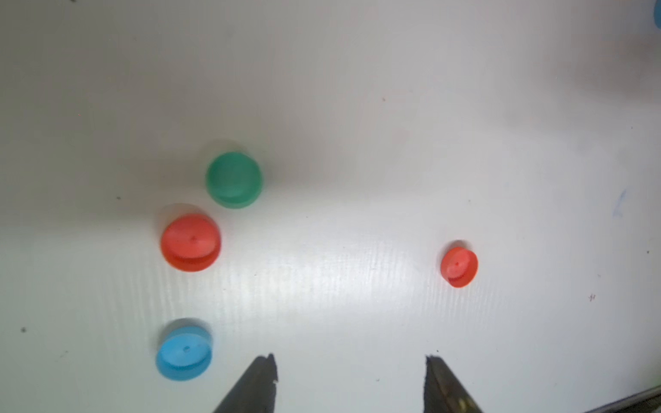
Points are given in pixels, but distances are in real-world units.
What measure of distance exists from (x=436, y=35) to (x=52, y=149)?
0.633 ft

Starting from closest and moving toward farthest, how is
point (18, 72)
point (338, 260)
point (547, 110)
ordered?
1. point (18, 72)
2. point (338, 260)
3. point (547, 110)

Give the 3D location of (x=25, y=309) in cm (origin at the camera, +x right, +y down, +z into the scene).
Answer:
(-13.7, 4.3, 13.8)

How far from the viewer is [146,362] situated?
15.8 centimetres

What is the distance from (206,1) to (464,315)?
0.244 metres

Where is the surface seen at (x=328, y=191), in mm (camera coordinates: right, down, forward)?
(0, -8, 165)

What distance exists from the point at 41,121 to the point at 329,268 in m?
0.144

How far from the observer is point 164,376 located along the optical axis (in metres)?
0.156

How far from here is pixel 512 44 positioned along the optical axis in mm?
177

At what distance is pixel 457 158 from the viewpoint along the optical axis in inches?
7.24

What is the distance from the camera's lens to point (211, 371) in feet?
0.554

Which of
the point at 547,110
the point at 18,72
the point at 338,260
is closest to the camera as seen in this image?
the point at 18,72

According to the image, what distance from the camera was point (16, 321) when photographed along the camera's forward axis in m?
0.138

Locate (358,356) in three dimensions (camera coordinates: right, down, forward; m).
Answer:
(0.020, 0.096, 0.196)

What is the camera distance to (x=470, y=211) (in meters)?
0.196

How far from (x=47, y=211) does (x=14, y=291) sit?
0.038 meters

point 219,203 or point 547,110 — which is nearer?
point 219,203

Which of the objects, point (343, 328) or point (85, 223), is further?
point (343, 328)

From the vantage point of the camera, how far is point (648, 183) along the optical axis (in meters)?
0.246

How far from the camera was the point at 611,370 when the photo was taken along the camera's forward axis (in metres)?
0.297

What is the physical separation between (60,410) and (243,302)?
98mm

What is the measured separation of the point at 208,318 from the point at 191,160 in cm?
8.0

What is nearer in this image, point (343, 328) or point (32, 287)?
point (32, 287)
